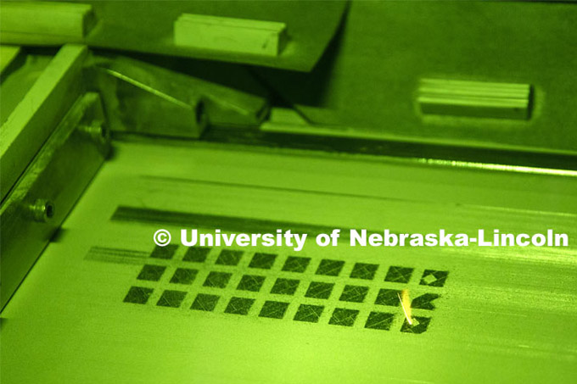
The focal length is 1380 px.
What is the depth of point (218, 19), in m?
0.714
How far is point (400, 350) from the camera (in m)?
0.593
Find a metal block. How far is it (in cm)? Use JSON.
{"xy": [230, 35], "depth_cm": 70.9}
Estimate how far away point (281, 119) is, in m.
0.738
